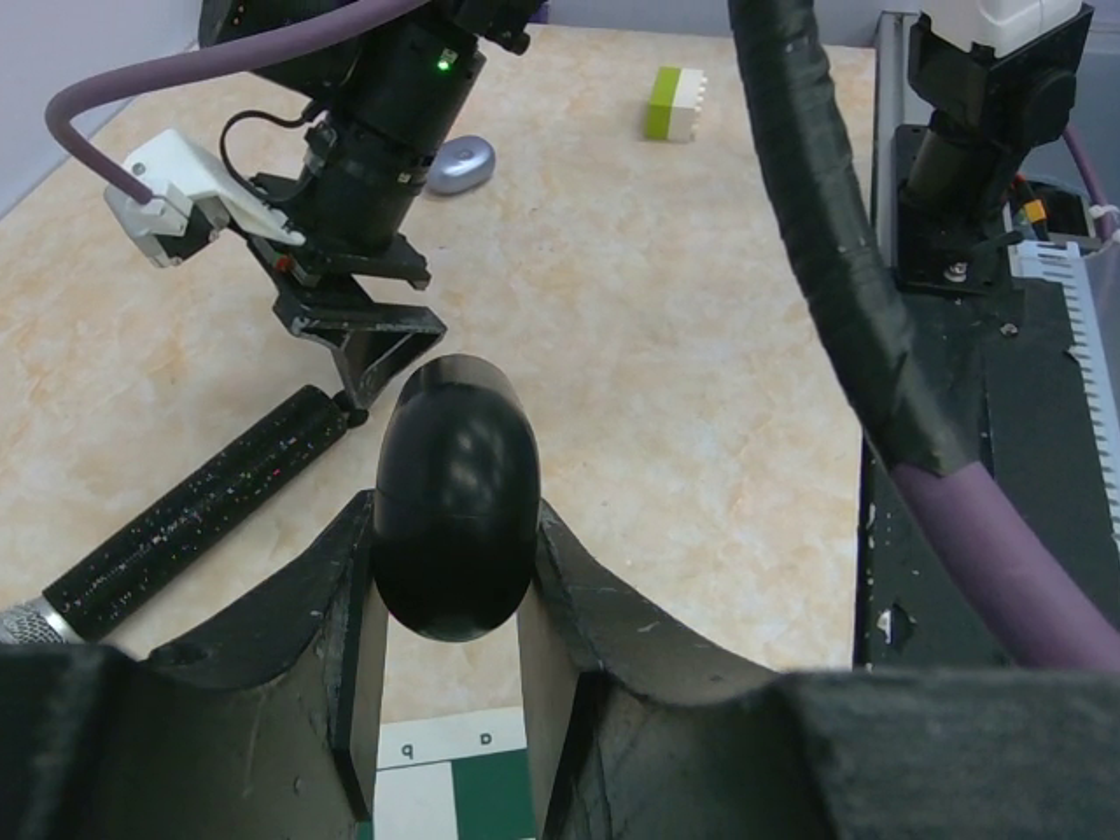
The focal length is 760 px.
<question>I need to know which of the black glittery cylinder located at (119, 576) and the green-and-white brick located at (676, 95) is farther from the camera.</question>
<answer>The green-and-white brick is more distant.</answer>
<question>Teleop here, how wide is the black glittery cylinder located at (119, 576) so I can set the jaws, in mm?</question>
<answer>Around 37 millimetres across.</answer>
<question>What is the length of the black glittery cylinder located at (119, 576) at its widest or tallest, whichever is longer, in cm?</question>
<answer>About 18.2 centimetres, I think.</answer>
